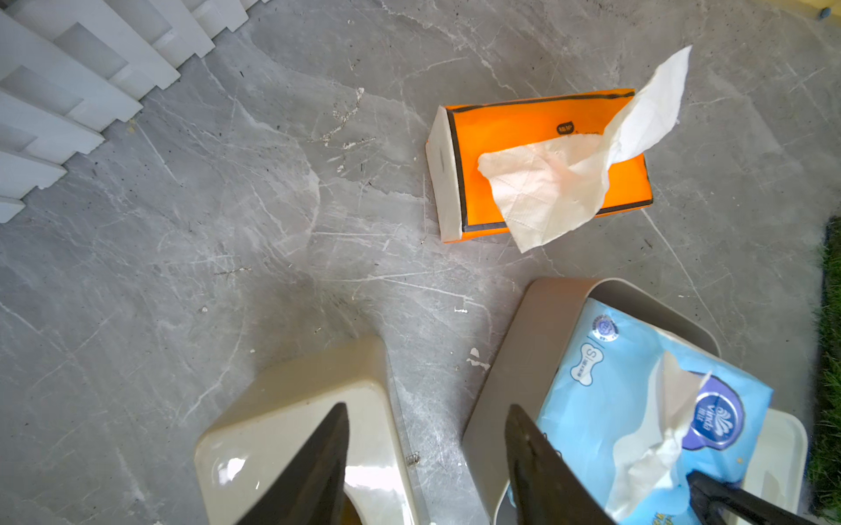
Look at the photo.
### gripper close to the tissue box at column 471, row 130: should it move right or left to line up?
right

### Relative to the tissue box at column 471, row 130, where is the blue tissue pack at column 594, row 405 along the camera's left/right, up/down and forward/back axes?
right 74 millimetres, down 166 millimetres and back 15 millimetres

